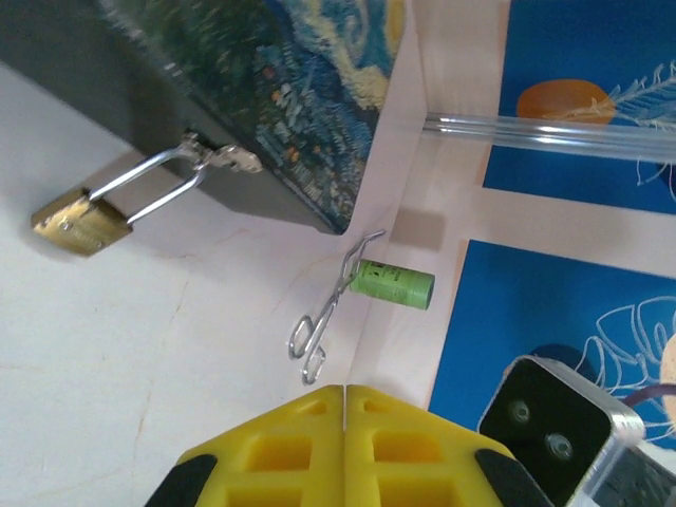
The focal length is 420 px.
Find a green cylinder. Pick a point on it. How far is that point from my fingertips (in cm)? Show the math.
Where the fingertips would meet: pixel (345, 407), depth ≈ 9.4 cm
Green cylinder: pixel (393, 284), depth ≈ 55.3 cm
Forward = object depth − fingertip depth = 55.3 − 9.4 = 45.9 cm
Right of the fingertips ≈ 7.1 cm
Down from the fingertips ≈ 0.7 cm
Total distance = √(forward² + right² + down²) = √(45.9² + 7.1² + 0.7²) = 46.5 cm
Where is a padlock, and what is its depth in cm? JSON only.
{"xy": [80, 222], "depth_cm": 17.3}
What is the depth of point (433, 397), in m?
0.70
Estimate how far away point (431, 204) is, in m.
0.82
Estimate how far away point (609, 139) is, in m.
0.75
